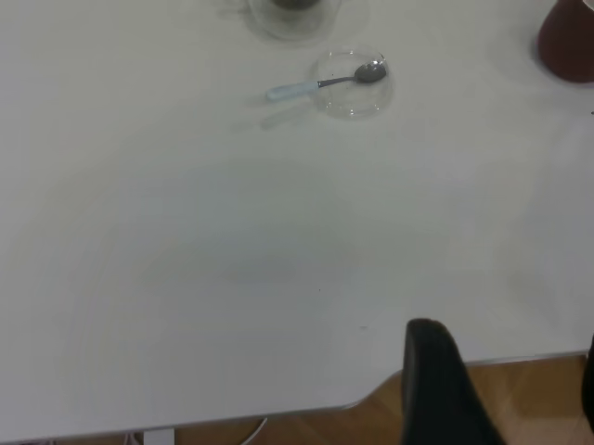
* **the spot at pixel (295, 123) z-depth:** 55.9 cm.
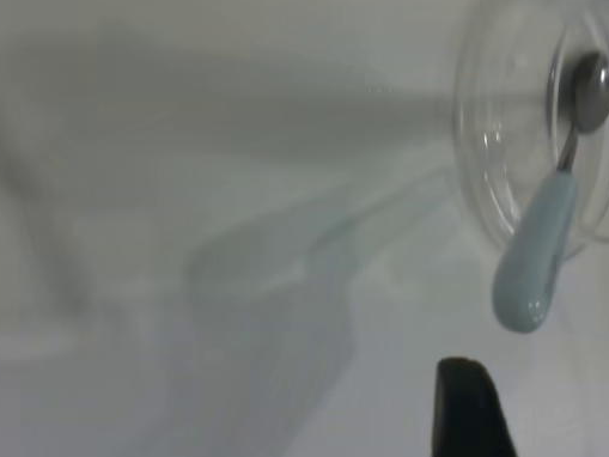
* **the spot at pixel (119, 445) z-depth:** 13.9 cm.
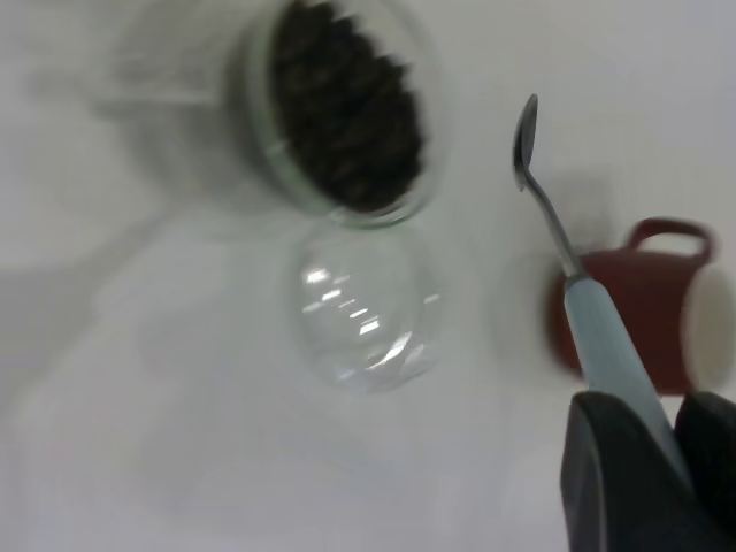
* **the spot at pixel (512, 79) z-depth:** 42.5 cm.
